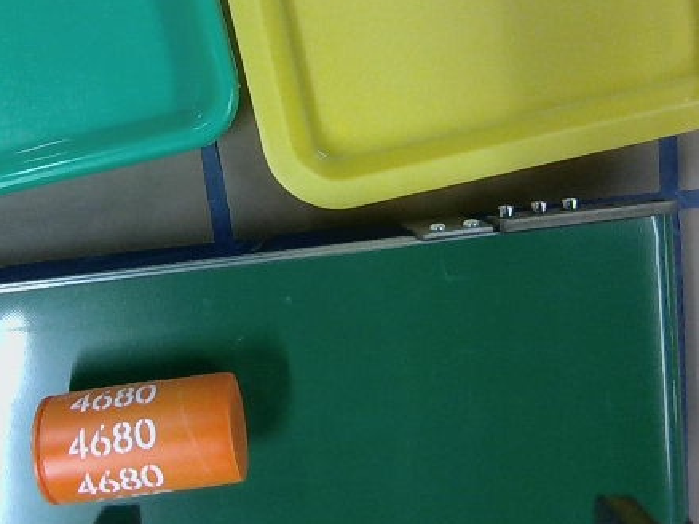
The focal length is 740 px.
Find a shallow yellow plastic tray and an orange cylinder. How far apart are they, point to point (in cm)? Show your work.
Shallow yellow plastic tray: at (444, 26), depth ≈ 37.5 cm
Orange cylinder: at (136, 440), depth ≈ 30.2 cm
Difference in the image plane ≈ 23.5 cm
Depth difference = 37.5 - 30.2 = 7.3 cm
Distance = √(difference in the image plane² + depth difference²) = √(23.5² + 7.3²) = 24.6 cm
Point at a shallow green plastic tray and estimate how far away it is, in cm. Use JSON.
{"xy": [8, 29], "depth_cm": 37.1}
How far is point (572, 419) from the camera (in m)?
0.335
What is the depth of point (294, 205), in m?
0.387
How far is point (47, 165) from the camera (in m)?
0.359
